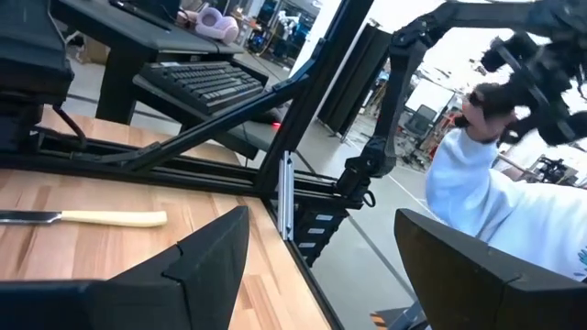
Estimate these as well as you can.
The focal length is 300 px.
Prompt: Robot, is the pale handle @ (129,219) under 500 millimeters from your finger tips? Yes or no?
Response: yes

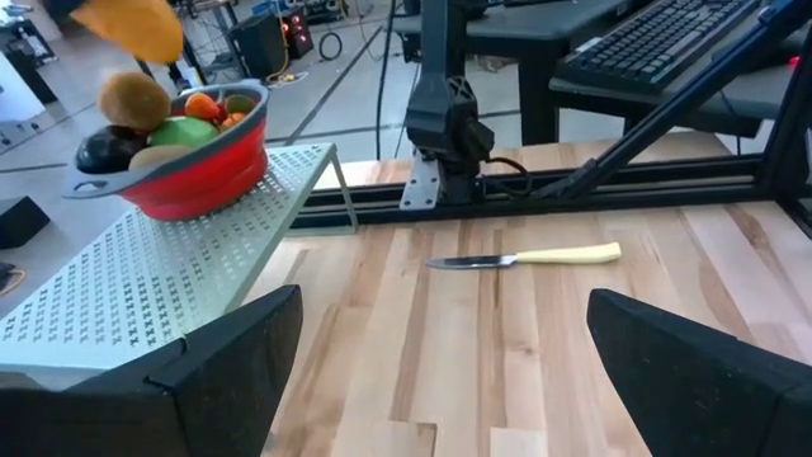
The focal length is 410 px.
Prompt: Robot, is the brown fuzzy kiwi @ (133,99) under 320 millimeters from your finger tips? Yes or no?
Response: no

